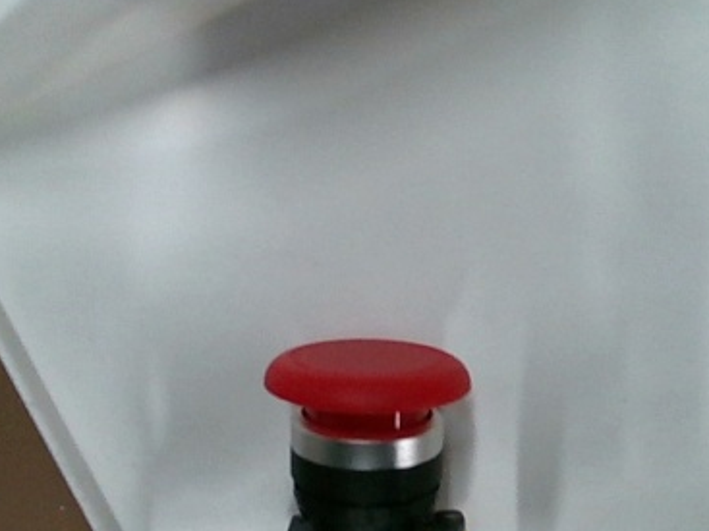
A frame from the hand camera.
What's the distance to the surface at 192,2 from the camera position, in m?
0.145 metres
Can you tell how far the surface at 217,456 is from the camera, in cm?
15.9 centimetres
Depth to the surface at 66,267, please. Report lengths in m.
0.155 metres
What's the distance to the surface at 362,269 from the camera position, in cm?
15.9 centimetres
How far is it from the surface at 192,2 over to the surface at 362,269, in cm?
6.2 centimetres
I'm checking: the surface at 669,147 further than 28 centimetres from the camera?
no
